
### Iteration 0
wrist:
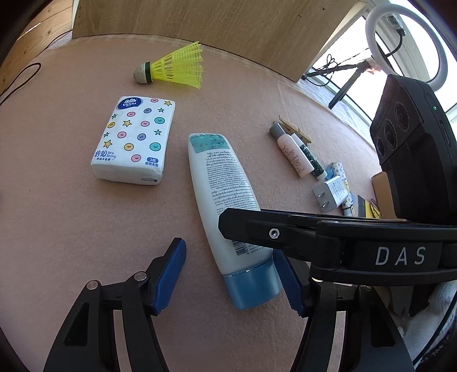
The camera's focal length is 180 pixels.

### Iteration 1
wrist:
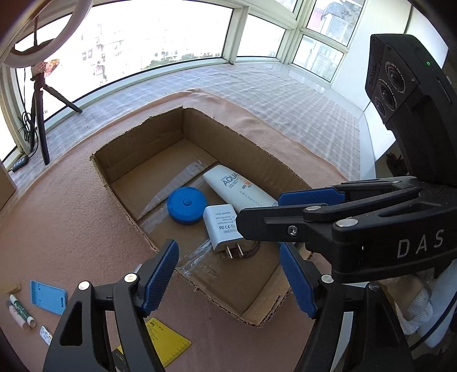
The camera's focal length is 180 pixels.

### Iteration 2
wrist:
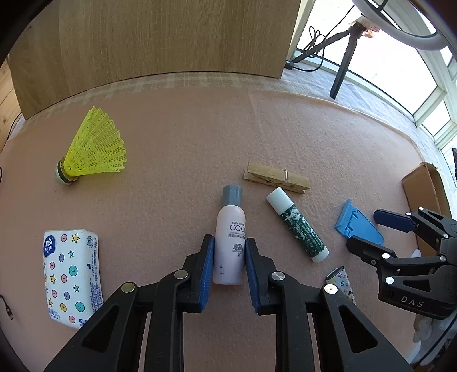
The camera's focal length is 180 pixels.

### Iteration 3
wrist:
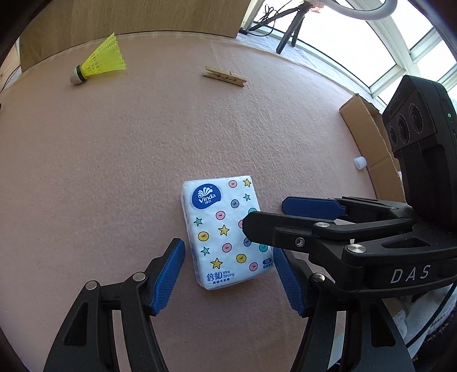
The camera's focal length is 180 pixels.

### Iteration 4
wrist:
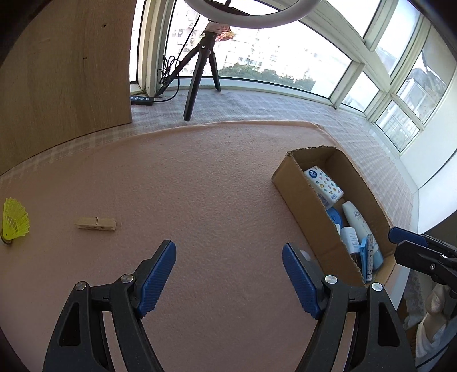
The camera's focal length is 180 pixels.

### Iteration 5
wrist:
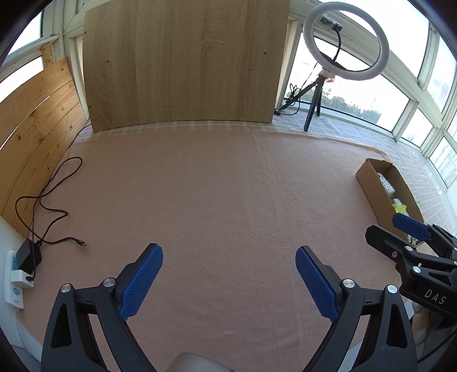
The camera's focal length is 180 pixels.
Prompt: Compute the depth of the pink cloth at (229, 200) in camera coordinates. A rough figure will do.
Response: ~32 cm

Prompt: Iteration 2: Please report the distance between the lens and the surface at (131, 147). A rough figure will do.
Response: ~15 cm

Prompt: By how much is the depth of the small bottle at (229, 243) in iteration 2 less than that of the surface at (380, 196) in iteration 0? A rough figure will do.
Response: 17 cm

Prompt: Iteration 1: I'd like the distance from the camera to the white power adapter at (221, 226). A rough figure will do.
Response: ~18 cm

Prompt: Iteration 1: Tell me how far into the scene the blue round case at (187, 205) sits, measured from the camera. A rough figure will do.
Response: ~21 cm

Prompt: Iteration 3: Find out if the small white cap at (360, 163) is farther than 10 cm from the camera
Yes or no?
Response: yes

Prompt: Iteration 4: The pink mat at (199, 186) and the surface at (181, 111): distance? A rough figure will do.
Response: ~21 cm

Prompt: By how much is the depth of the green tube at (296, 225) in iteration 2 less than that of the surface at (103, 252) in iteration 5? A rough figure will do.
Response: 10 cm

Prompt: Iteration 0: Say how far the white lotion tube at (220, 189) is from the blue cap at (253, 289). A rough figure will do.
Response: ~8 cm

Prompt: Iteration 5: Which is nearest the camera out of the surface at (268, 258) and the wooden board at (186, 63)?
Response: the surface at (268, 258)

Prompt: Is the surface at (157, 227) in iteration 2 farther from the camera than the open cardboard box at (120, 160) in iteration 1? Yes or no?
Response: no

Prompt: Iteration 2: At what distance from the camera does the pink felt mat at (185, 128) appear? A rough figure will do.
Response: ~17 cm

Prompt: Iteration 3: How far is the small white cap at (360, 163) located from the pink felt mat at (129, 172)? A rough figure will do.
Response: ~34 cm

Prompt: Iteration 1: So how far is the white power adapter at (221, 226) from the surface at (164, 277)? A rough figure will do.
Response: ~10 cm

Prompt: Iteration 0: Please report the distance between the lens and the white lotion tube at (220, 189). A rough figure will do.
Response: ~13 cm

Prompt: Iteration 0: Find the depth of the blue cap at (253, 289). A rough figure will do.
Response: ~11 cm

